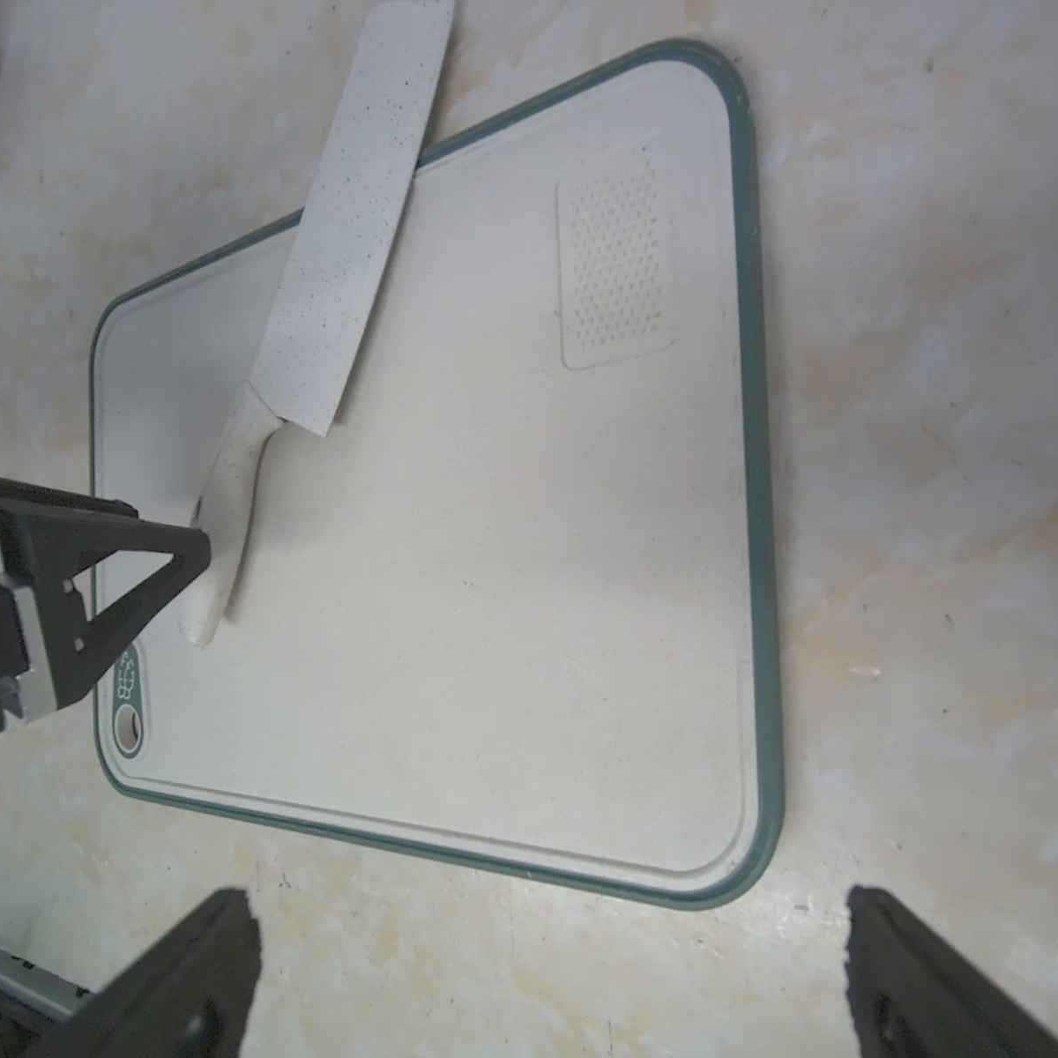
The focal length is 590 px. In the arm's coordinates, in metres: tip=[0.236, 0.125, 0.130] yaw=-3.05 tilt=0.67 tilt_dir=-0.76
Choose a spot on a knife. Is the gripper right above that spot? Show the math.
Knife: pixel (358, 192)
Spot straight below the gripper: (722, 719)
Offset right in the picture: about -0.169 m
Offset up in the picture: about 0.208 m
Picture right, in the arm's axes = (cos(yaw), sin(yaw)) = (cos(-3.05), sin(-3.05)) = (-0.996, -0.091)
Picture up, in the arm's axes = (-sin(yaw), cos(yaw)) = (0.091, -0.996)
Move = offset right * picture right + offset up * picture up = -0.169 * (-0.996, -0.091) + 0.208 * (0.091, -0.996) = (0.187, -0.192) m
New position = tip + move = (0.236, 0.125) + (0.187, -0.192) = (0.423, -0.067) m
Length of the move = sqrt(0.187^2 + (-0.192)^2) = 0.268 m
Lined up (within 0.02 m)? 0.268 >= 0.02, so no
